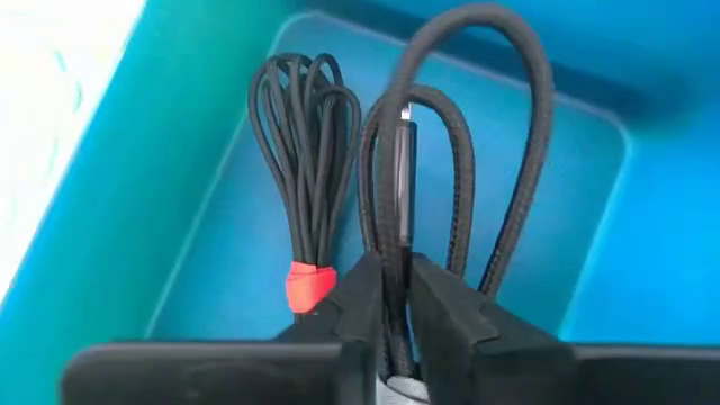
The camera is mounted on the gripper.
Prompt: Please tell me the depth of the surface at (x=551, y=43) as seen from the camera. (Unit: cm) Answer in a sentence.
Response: The photo places the surface at (x=551, y=43) at a depth of 13.5 cm.

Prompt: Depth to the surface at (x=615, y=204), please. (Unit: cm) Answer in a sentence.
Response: The z-distance from the camera to the surface at (x=615, y=204) is 15.6 cm.

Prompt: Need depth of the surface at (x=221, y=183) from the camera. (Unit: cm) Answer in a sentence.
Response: The camera sees the surface at (x=221, y=183) at a depth of 17.3 cm.

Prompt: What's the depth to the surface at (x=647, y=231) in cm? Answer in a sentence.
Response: The z-distance from the camera to the surface at (x=647, y=231) is 13.5 cm.

